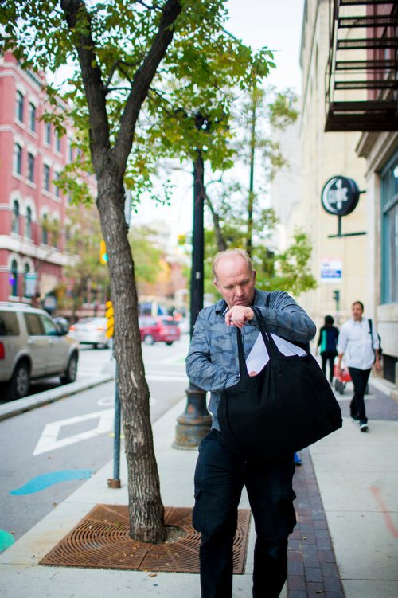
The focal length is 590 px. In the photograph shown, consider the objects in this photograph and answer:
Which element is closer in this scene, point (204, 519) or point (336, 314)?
point (204, 519)

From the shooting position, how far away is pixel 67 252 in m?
43.1

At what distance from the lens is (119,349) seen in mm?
4508

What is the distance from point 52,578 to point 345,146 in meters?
28.5

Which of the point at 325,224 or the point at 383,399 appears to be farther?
the point at 325,224

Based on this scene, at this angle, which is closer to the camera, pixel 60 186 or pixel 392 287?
pixel 60 186

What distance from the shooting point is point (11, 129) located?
110ft

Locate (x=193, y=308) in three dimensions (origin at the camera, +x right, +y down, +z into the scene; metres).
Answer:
(-0.07, 0.13, 8.21)

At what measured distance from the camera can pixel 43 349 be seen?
524 inches

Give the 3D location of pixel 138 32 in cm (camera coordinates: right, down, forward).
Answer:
(-56, -250, 557)

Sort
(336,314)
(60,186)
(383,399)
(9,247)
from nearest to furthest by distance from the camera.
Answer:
(60,186) → (383,399) → (336,314) → (9,247)

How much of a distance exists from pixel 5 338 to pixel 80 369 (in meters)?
7.92

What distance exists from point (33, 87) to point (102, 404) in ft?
97.7

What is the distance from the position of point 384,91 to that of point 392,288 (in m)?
4.55

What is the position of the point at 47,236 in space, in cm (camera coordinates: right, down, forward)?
(-1022, -424, 4006)

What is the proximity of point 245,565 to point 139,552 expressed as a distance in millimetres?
765

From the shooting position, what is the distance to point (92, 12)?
4875mm

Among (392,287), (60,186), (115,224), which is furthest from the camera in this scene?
(392,287)

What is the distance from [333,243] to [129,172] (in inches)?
933

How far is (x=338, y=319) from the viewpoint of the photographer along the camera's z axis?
25.5m

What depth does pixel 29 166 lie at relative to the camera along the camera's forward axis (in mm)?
37062

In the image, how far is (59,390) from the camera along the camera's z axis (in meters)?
13.1

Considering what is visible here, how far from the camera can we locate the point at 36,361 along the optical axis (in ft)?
42.6
